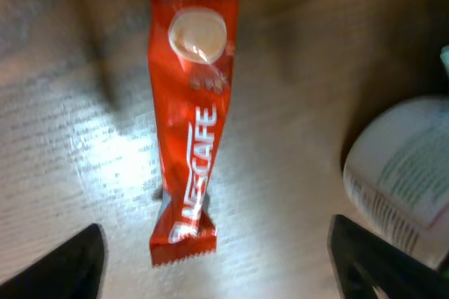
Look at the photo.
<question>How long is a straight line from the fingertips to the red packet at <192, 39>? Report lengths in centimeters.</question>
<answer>Approximately 6.5 cm.</answer>
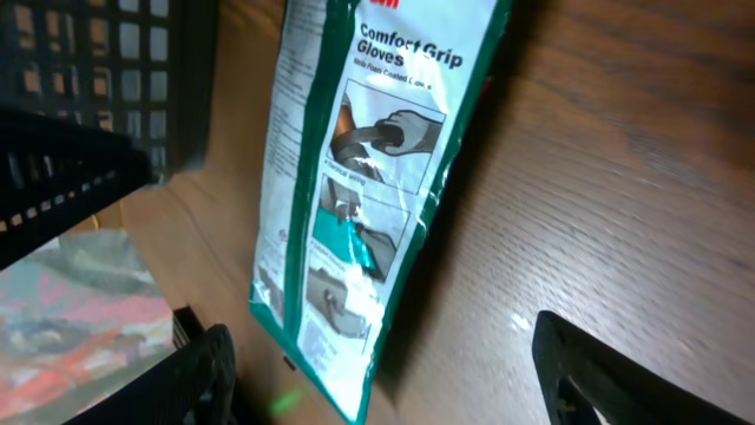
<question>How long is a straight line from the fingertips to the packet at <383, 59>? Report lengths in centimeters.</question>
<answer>Approximately 12.1 cm.</answer>
